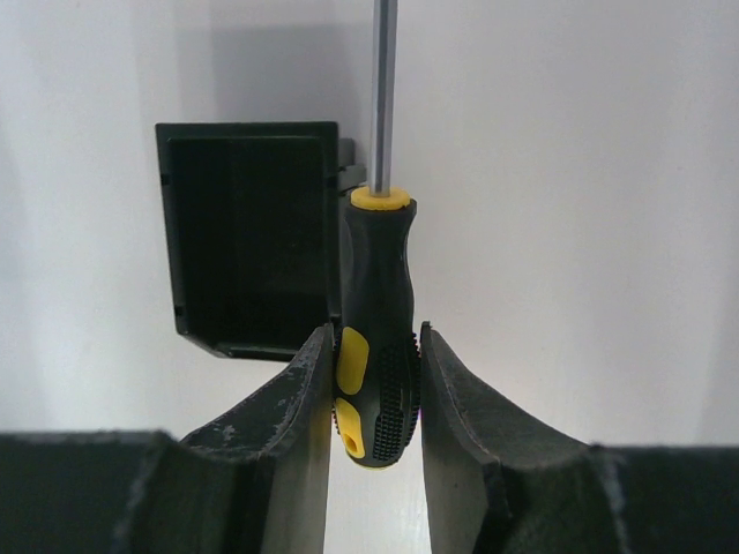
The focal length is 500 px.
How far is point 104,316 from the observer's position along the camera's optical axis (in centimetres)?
45.7

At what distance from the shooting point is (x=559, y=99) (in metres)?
0.327

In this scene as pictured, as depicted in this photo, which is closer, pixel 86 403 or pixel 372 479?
pixel 372 479

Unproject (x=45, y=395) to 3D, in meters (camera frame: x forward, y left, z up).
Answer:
(0.499, 0.321, -0.117)

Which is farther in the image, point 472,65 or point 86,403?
point 86,403

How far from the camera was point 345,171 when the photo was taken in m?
0.312

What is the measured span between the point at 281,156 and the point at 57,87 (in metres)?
0.200

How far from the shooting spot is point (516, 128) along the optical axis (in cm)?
33.7

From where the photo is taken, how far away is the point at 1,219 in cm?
45.6

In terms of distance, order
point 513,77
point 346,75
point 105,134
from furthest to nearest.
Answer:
point 105,134
point 346,75
point 513,77

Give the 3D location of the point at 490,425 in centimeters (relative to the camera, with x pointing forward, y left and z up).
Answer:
(8.0, -2.0, -2.4)

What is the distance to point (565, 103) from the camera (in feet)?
1.071

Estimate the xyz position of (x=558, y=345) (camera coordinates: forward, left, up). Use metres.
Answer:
(0.370, -0.142, -0.052)

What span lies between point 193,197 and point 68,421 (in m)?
0.311

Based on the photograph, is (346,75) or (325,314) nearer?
(346,75)

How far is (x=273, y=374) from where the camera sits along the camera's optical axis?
1.424 feet

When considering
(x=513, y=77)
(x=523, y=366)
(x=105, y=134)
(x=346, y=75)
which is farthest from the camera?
(x=105, y=134)

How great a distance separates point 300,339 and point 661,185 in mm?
275

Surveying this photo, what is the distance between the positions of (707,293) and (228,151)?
1.185ft

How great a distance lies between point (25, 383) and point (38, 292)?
0.103 meters

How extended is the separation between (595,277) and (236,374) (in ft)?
1.002

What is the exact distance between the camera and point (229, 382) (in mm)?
446

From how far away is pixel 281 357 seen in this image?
0.378 metres
